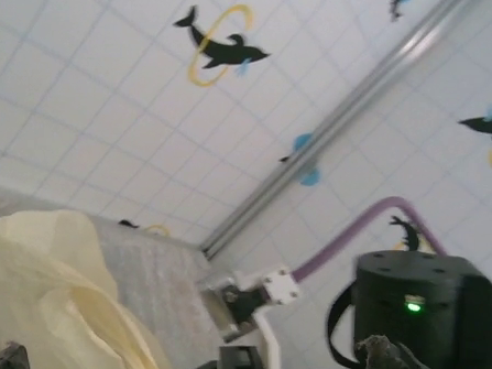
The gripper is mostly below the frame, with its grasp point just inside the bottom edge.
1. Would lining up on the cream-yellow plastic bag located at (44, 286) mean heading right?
no
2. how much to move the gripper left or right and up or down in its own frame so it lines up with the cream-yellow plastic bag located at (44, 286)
left by 8.2 cm, then down by 6.8 cm
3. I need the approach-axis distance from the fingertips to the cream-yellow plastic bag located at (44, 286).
about 12.1 cm
